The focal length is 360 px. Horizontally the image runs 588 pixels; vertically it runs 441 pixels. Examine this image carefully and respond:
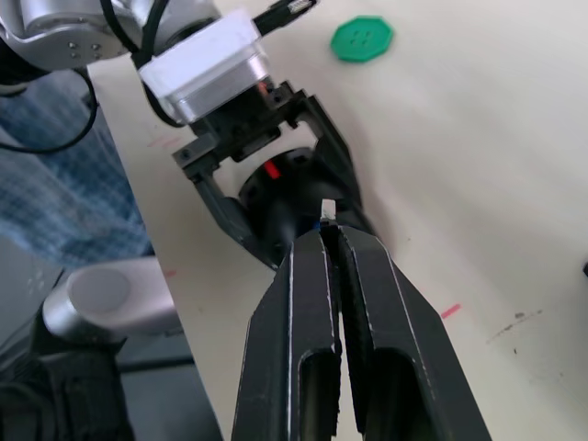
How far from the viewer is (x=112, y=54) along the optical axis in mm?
243

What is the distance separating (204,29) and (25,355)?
1.148 ft

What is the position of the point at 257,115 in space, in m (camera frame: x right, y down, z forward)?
(-0.019, -0.053, 0.187)

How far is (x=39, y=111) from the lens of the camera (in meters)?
0.841

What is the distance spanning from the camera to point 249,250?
20.5cm

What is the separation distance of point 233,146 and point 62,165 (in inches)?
34.71

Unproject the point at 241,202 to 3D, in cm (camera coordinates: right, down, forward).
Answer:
(-3.2, -0.9, 22.1)

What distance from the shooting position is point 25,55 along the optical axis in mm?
224

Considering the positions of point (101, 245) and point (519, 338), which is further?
point (101, 245)

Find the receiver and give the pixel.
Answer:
(327, 209)

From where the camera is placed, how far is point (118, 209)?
3.467 ft

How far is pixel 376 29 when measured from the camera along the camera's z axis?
27.8cm

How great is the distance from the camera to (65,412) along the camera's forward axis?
0.959 ft

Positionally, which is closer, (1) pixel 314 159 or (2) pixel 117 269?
(1) pixel 314 159

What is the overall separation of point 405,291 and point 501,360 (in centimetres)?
14.0

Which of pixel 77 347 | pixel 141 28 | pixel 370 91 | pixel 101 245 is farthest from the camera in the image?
pixel 101 245

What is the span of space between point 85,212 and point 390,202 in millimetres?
936

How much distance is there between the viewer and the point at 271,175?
0.697 ft
